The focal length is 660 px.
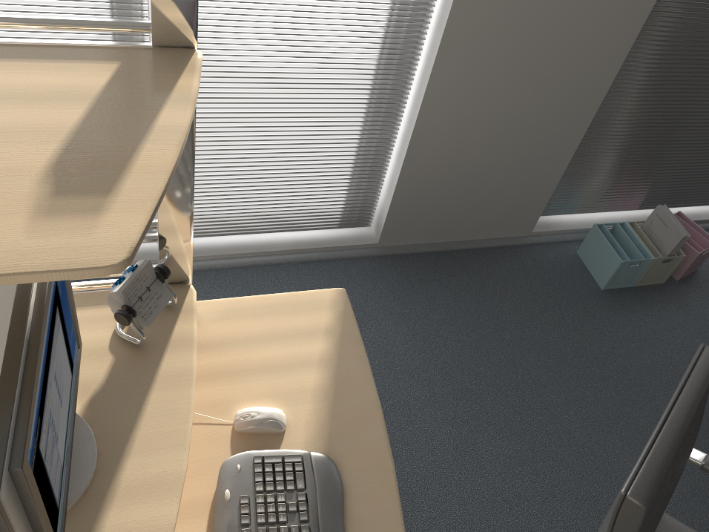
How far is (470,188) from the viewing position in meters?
2.83

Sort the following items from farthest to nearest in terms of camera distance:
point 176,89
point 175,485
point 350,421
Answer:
point 350,421, point 175,485, point 176,89

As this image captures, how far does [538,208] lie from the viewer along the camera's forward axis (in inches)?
121

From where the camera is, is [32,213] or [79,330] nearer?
[32,213]

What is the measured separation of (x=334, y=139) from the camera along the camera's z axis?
2515 millimetres

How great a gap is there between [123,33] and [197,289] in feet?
3.36

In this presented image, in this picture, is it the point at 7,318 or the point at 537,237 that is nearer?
the point at 7,318

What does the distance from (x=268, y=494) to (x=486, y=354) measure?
5.03 ft

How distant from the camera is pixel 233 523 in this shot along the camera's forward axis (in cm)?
128

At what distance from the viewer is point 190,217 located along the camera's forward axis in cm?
135

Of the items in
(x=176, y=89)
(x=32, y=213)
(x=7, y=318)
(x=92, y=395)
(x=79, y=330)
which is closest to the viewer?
(x=32, y=213)

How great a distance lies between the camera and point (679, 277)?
10.5ft

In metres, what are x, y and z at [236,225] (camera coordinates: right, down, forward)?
(-0.49, -0.17, 2.70)

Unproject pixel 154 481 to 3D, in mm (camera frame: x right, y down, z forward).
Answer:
(-356, 384, 1169)

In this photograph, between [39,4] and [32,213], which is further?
[39,4]

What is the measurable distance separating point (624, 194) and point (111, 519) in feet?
9.51

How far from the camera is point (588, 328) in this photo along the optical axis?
114 inches

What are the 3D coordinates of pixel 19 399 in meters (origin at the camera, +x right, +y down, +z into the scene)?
(-0.41, 0.16, 0.80)

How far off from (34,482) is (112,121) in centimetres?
48

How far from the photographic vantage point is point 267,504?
1322 mm

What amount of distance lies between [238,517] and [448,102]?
5.55ft

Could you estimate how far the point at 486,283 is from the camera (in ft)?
9.72

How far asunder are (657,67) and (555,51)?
59 cm
